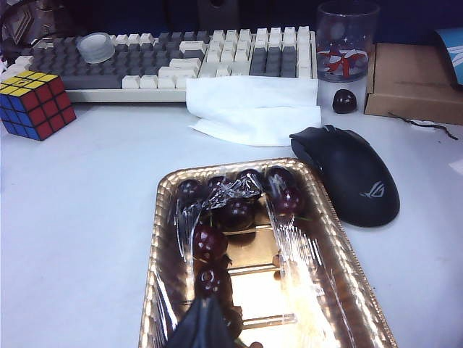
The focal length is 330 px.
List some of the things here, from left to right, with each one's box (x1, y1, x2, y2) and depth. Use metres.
- rubik's cube: [0, 71, 76, 141]; 0.371 m
- computer keyboard: [1, 27, 317, 102]; 0.442 m
- clear plastic lid: [77, 33, 115, 64]; 0.451 m
- gold plastic tray: [139, 158, 396, 348]; 0.201 m
- dark red cherry: [177, 179, 204, 202]; 0.271 m
- white tissue: [186, 76, 321, 146]; 0.376 m
- dark red cherry: [193, 224, 228, 262]; 0.233 m
- dark red cherry: [195, 264, 233, 308]; 0.213 m
- dark red cherry: [207, 176, 231, 194]; 0.275 m
- dark red cherry: [215, 198, 255, 231]; 0.251 m
- dark red cherry: [223, 308, 243, 340]; 0.201 m
- dark red cherry: [236, 168, 263, 183]; 0.280 m
- dark red cherry: [265, 166, 296, 198]; 0.272 m
- dark red cherry: [274, 187, 304, 214]; 0.258 m
- black computer mouse: [290, 125, 400, 227]; 0.266 m
- clear drinking glass: [316, 0, 380, 83]; 0.426 m
- dark red cherry: [332, 89, 357, 114]; 0.393 m
- brown cardboard box: [365, 44, 463, 125]; 0.399 m

